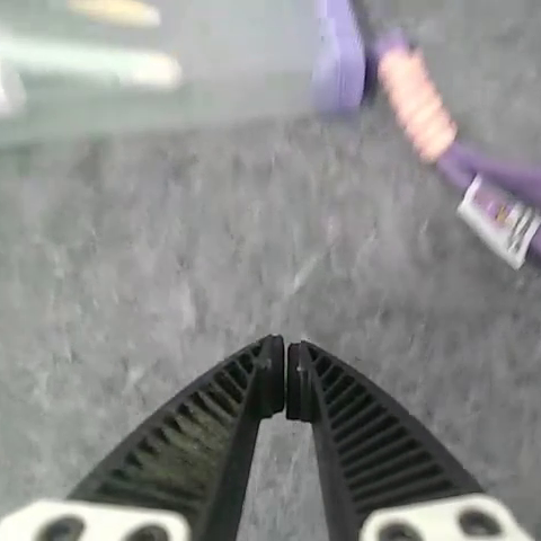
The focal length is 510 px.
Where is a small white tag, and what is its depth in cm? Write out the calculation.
Position in the image: (507, 224)
Opposite edges: (461, 201), (529, 241)
Apparent span = sqrt((529 - 461)**2 + (241 - 201)**2) = 79 px
Physical span ~ 2.8 cm
Depth = focal length * physical span / apparent span = 510 * 2.8 / 79 = 18.1 cm
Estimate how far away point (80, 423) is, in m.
0.16
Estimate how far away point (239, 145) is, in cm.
18.4
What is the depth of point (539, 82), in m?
0.20
